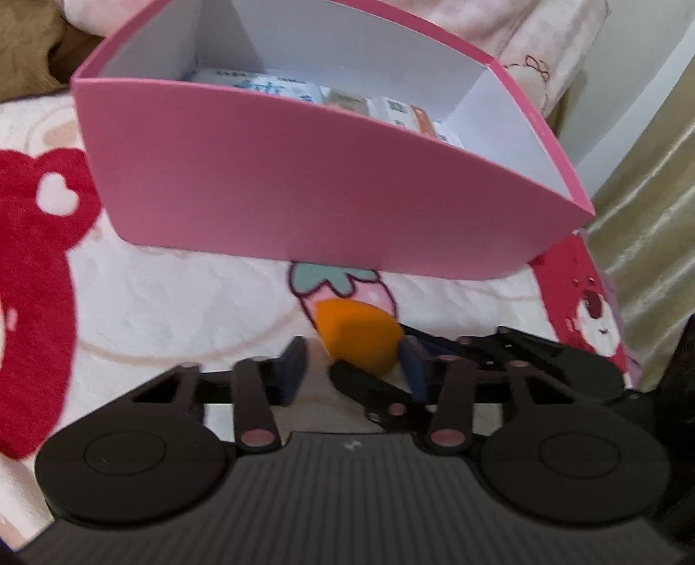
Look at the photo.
Q1. Who is nearer to the camera, the blanket @ (174, 304) or pixel (397, 255)?
A1. the blanket @ (174, 304)

Q2. Which is the far one, pixel (432, 235) or pixel (451, 14)?
A2. pixel (451, 14)

Q3. Tell me if pixel (183, 217) is farther away than pixel (443, 236). Return a boolean.
A3. false

Q4. If I'm looking through this camera, how far away is pixel (433, 301)?
A4. 21.8 cm

Q5. How far away does pixel (438, 174) sit from the point where this was shot?
A5. 12.9 cm

Q6. Give an estimate of the distance between the blanket @ (174, 304) and pixel (438, 174).
A6. 14.4 cm

